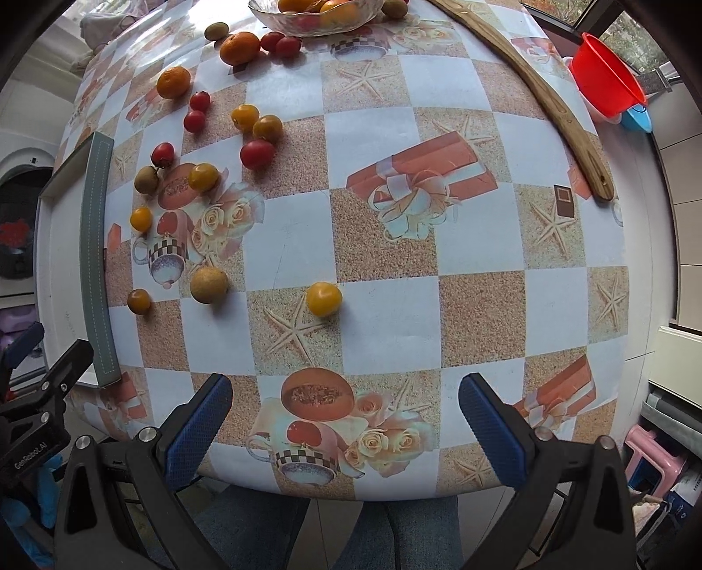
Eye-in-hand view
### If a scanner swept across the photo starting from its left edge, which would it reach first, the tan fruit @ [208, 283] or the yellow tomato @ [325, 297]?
the tan fruit

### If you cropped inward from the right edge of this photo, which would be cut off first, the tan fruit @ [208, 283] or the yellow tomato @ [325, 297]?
the yellow tomato

